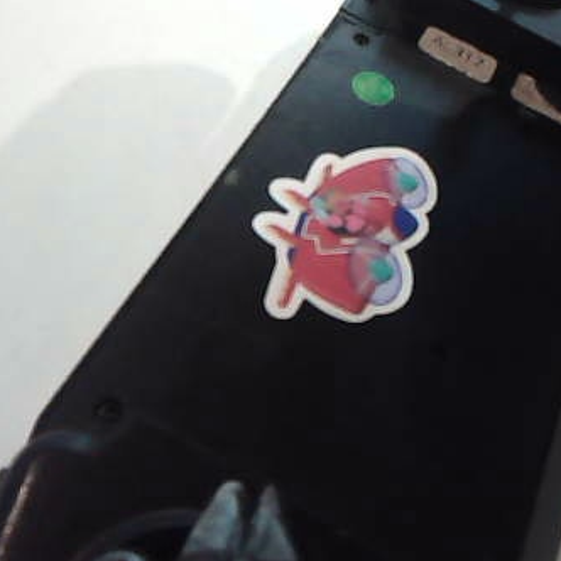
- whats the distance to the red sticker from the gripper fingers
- 0.071 metres
